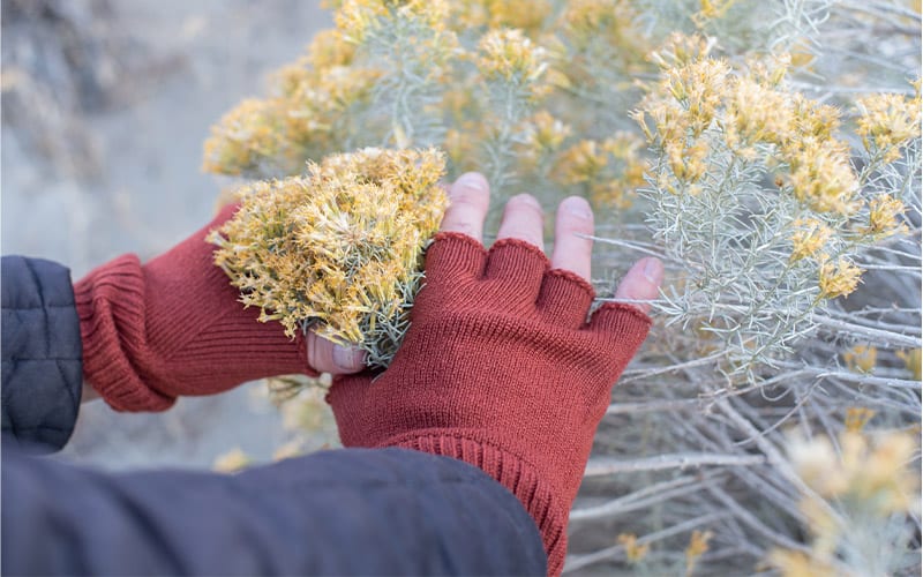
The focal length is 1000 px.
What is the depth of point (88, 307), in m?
0.587
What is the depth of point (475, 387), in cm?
49.8
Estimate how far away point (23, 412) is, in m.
0.574
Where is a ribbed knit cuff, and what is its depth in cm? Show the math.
Location: (115, 335)
Endpoints: (105, 264), (127, 410)
Span in pixels = sqrt((127 - 105)**2 + (410 - 264)**2) = 148 px
Actual span ~ 8.6 cm
Distance = focal length * actual span / span in pixels = 1000 * 8.6 / 148 = 58.1 cm
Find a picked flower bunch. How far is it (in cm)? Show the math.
Location: (337, 245)
Endpoints: (242, 296), (443, 192)
Span in pixels = sqrt((443 - 242)**2 + (296 - 192)**2) = 226 px
Actual span ~ 11.7 cm
Distance = focal length * actual span / span in pixels = 1000 * 11.7 / 226 = 51.8 cm
